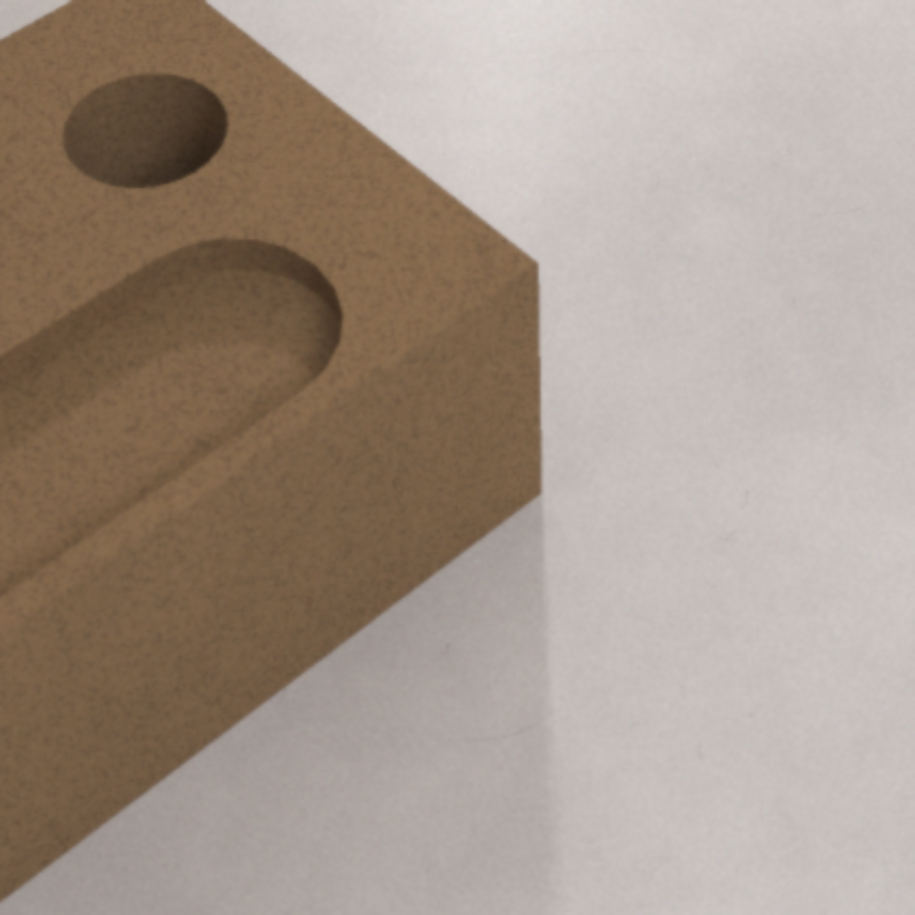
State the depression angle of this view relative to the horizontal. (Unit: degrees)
52
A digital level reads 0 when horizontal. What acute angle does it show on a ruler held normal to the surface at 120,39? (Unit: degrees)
90
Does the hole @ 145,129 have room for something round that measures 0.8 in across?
Yep.
